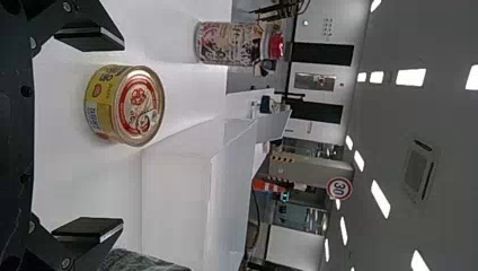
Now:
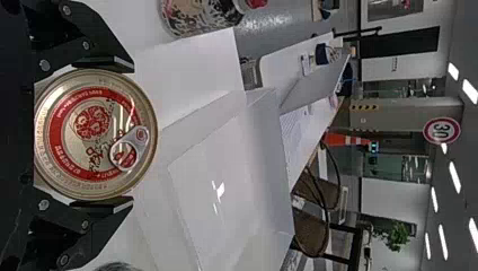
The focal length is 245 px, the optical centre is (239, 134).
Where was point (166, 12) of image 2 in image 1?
[201, 41]
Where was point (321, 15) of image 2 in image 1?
[261, 72]
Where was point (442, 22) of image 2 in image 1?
[345, 102]
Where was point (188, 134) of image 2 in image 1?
[209, 141]
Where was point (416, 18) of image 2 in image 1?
[328, 95]
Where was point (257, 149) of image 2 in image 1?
[227, 171]
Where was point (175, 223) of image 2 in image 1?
[198, 210]
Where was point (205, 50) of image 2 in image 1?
[210, 77]
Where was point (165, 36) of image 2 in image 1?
[192, 58]
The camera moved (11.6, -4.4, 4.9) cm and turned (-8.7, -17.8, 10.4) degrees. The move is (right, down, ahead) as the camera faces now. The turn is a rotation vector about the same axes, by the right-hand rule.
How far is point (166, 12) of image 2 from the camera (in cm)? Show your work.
Match in image 1: (201, 41)
Lens distortion: small
Corrected for the turn = (201, 41) rotated by (8.7, 17.8, -10.4) degrees = (257, -1)
Parallax in x = 257 - 166 = 91 px
Pixels from centre = 257 - 239 = 18 px
Depth = (focal length * move right - pixels from centre * move ahead) / parallax = (245 * 11.6 - 18 * 4.9) / 91 = (2842 - 88.2) / 91 = 2753.8 / 91 = 30.3 cm
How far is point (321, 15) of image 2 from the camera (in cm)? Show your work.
Match in image 1: (261, 72)
Lens distortion: small
Corrected for the turn = (261, 72) rotated by (8.7, 17.8, -10.4) degrees = (329, 13)
Parallax in x = 329 - 321 = 8 px, too small to triangulate
Estimated depth: about 426.5 cm
